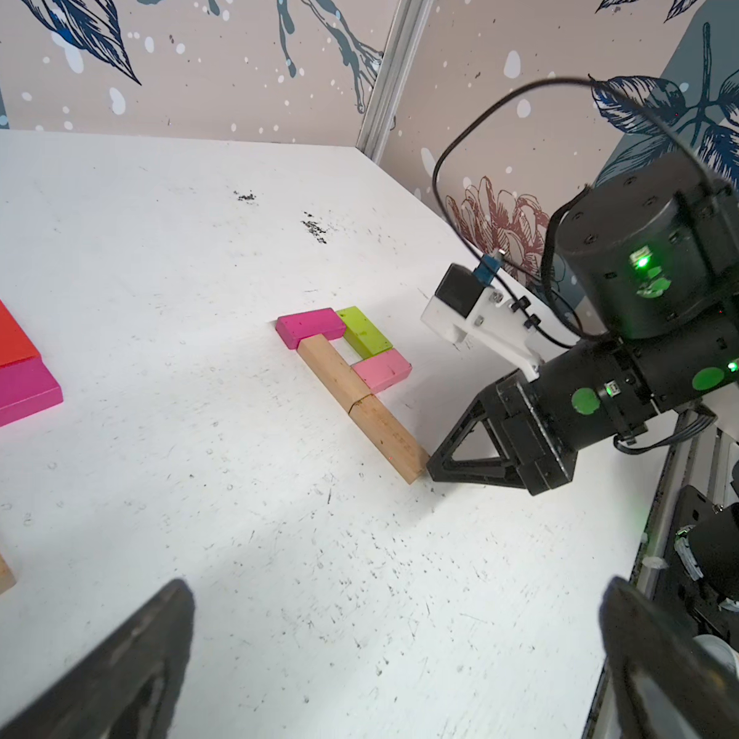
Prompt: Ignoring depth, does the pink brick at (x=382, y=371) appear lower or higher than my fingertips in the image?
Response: In the image, the pink brick at (x=382, y=371) appears higher than the fingertips.

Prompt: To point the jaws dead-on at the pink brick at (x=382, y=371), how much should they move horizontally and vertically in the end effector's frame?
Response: You'd move 1 cm to the left and 9 cm down.

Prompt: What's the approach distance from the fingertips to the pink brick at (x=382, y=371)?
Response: That'd be 28 cm.

